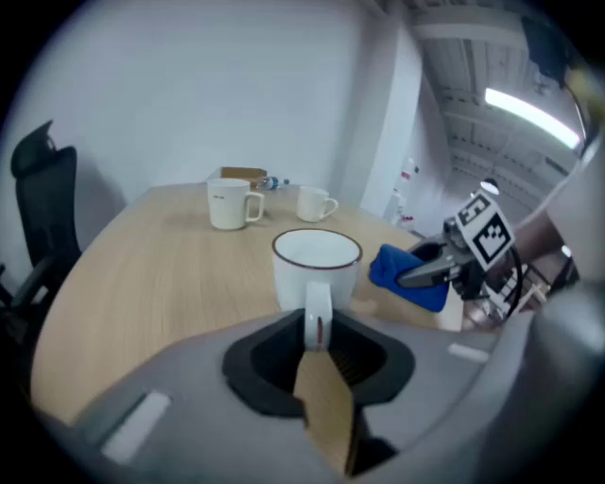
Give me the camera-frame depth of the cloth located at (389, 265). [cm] 21.1 cm
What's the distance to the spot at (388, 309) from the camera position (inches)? 7.3 in
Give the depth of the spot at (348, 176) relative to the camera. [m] 1.082 m
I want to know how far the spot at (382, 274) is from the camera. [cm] 22.1 cm
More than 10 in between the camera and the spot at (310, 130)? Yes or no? yes
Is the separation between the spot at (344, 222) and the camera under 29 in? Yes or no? yes
